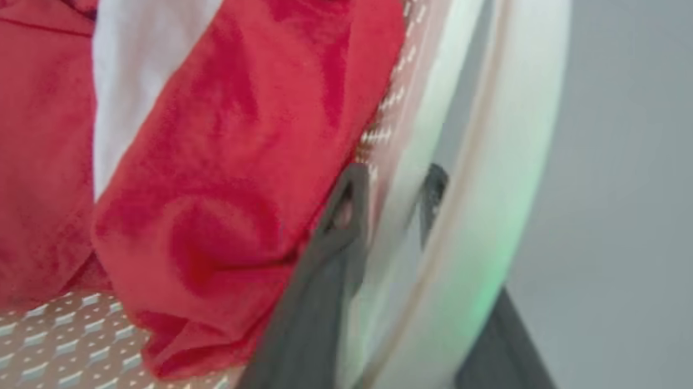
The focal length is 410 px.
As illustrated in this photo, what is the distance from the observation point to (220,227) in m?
0.172

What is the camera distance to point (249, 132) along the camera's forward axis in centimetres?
18.2

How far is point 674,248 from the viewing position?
0.724ft

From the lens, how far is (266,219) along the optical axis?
0.178 meters

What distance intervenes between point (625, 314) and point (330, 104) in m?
0.202

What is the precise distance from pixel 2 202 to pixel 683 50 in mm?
359

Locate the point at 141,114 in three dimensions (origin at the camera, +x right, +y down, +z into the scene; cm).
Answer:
(-8.3, -3.3, 17.1)

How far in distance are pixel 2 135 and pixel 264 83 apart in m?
0.104

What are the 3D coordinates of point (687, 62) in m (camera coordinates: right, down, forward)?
(0.209, -0.080, 0.223)

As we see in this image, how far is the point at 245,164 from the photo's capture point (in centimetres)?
18.1

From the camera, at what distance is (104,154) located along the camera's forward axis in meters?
0.168

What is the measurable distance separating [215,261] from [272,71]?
0.277 ft

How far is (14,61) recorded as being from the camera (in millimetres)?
169

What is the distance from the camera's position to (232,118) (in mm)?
181

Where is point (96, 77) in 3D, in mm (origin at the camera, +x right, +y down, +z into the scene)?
(-100, -47, 168)

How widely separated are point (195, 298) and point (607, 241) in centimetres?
21.3

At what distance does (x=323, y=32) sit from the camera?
18.5cm

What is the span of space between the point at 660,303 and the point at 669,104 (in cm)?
11.7
